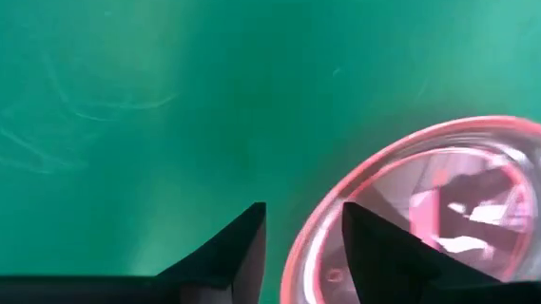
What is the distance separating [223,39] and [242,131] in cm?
3.8

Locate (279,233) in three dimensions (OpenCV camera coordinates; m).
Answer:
(0.004, 0.042, 0.158)

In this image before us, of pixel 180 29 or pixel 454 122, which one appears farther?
pixel 454 122

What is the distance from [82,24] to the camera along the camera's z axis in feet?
0.36

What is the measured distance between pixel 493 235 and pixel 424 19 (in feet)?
0.43

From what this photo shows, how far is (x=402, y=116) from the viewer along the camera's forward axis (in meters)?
0.15

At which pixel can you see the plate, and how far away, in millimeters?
[443,223], 167 millimeters

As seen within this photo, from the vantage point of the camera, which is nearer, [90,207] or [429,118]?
[90,207]

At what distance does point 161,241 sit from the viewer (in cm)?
14.6

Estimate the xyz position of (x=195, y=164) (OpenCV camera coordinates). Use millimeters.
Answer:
(-33, 6, 136)

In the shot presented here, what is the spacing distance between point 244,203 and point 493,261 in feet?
0.50

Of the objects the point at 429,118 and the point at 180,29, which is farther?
the point at 429,118

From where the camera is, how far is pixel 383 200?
0.526 feet

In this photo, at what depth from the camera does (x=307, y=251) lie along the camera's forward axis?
166 mm

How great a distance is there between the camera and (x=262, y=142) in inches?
5.47

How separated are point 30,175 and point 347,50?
0.14 meters

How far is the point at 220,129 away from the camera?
13.3 centimetres

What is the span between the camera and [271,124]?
0.448 ft
